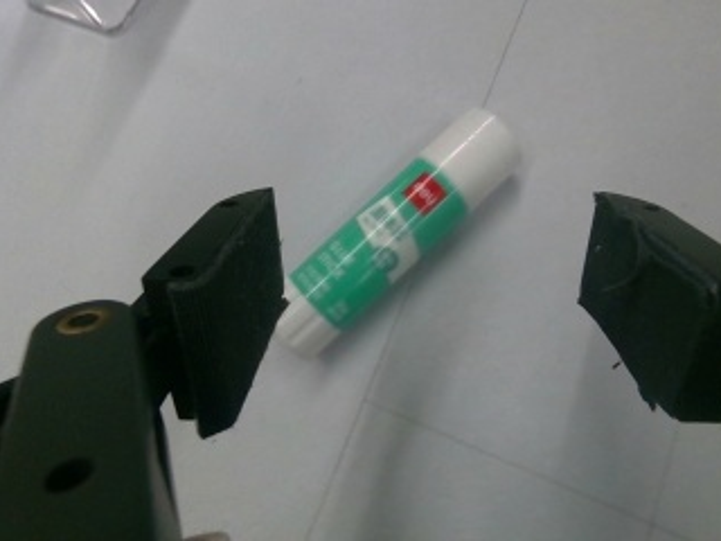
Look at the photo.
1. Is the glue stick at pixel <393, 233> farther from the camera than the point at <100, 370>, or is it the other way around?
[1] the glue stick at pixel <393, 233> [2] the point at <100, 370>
[1] the glue stick at pixel <393, 233>
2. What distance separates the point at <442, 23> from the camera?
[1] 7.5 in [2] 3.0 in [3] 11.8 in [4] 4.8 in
[1] 7.5 in
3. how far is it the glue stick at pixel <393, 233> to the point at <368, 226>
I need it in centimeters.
0.8 cm
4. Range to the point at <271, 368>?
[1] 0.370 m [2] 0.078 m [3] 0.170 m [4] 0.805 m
[3] 0.170 m
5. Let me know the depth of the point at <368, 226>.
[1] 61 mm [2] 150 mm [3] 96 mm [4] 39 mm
[2] 150 mm
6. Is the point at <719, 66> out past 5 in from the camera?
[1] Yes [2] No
[1] Yes
